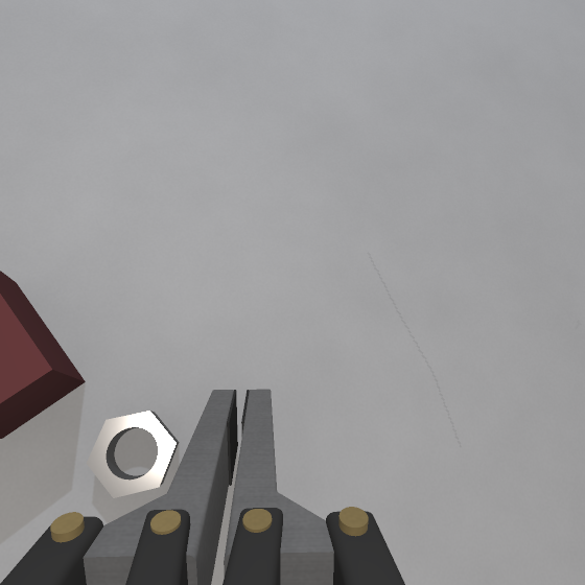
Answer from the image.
Seen from the wrist camera, the nut is offset from the fingertips by 3.4 centimetres left.
Right now, the point at 471,172 is 12.9 centimetres from the gripper tips.
In its own frame, the gripper should go toward the point at 139,331 by 3.2 centimetres left and 2.1 centimetres up.
Depth-wise, along the approach, the point at 123,63 lies in front of the fingers by 6.5 centimetres.
To center the point at 123,63 on the tool axis, the gripper moves 4.6 centimetres left and 10.8 centimetres up.
